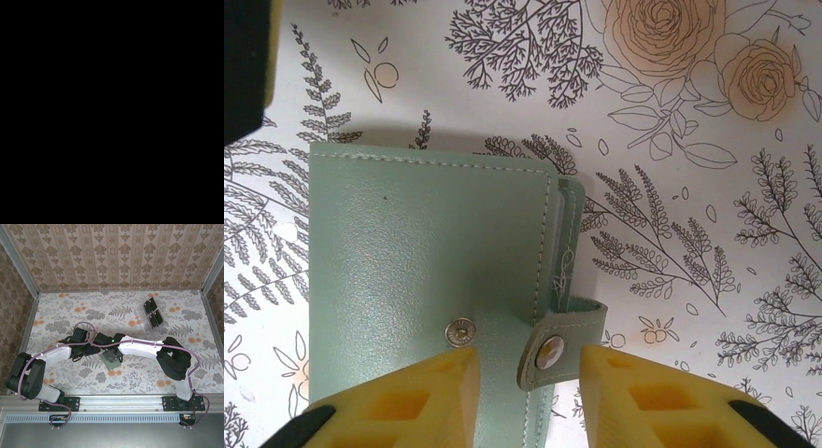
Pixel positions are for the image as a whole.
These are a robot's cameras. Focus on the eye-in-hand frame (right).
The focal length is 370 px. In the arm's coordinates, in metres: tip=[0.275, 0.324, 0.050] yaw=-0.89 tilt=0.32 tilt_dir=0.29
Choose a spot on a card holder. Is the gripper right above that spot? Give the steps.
Card holder: pixel (431, 270)
Where the gripper would land: (527, 351)
Gap right in the picture: about -0.025 m
Gap up in the picture: about 0.022 m
Picture right, in the arm's axes = (cos(yaw), sin(yaw)) = (cos(-0.89), sin(-0.89)) = (0.629, -0.777)
Picture up, in the arm's axes = (-sin(yaw), cos(yaw)) = (0.777, 0.629)
Move = gap right * picture right + gap up * picture up = -0.025 * (0.629, -0.777) + 0.022 * (0.777, 0.629) = (0.001, 0.033) m
Target = tip + move = (0.275, 0.324) + (0.001, 0.033) = (0.276, 0.357) m
Length of the move = sqrt(0.001^2 + 0.033^2) = 0.033 m
Lined up (within 0.02 m)? 0.033 >= 0.02, so no
